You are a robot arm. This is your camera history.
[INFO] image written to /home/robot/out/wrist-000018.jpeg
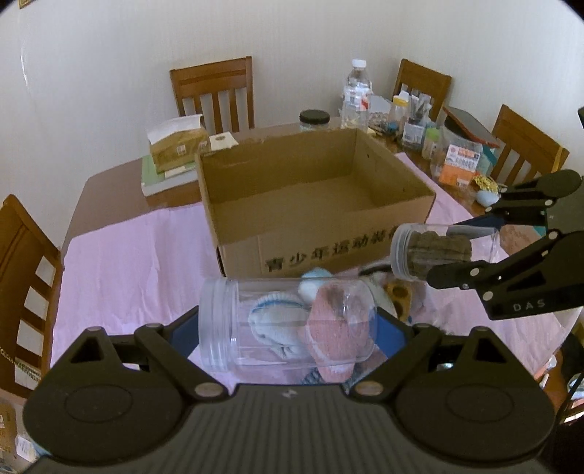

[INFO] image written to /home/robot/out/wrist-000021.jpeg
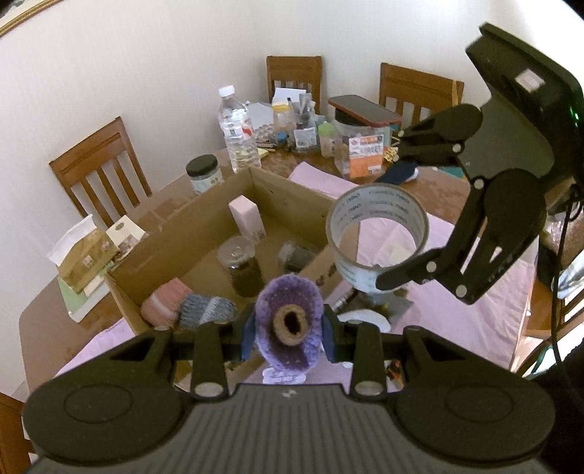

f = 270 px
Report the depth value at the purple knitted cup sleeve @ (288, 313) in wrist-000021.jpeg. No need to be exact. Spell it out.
One hundred thirty-one millimetres

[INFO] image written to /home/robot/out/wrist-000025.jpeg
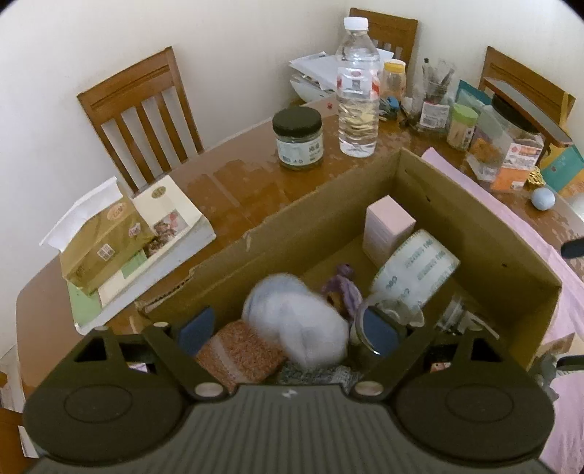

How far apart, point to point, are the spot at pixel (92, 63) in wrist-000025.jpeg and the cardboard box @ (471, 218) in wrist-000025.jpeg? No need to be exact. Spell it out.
One thousand one hundred thirty-two millimetres

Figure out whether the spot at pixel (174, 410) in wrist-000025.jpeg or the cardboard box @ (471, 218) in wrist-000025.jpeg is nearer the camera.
The spot at pixel (174, 410) in wrist-000025.jpeg

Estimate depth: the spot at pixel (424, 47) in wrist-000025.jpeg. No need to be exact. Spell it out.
Eight hundred forty-six millimetres

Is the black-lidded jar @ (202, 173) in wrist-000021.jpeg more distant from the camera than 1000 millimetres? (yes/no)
No

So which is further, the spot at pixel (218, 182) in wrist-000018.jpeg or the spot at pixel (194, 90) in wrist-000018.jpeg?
The spot at pixel (194, 90) in wrist-000018.jpeg

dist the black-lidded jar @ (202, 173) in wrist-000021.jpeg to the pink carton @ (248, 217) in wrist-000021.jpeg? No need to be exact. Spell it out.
Two hundred five millimetres

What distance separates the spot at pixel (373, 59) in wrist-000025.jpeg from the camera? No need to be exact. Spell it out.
Two hundred eighty-seven millimetres

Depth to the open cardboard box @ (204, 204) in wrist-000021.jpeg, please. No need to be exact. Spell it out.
Four hundred fourteen millimetres

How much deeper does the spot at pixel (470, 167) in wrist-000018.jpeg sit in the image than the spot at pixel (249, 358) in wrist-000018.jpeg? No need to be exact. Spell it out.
Three hundred forty-nine millimetres

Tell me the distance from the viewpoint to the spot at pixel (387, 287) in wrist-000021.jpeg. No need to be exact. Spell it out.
One hundred eighty-two millimetres

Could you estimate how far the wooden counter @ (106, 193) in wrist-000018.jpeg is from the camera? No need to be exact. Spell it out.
Five hundred thirty millimetres

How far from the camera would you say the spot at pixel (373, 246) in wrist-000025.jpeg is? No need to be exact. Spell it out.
Two hundred seventy-six millimetres

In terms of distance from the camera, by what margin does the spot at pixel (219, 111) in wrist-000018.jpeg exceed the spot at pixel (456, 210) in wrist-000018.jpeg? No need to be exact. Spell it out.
Seven hundred twenty-four millimetres

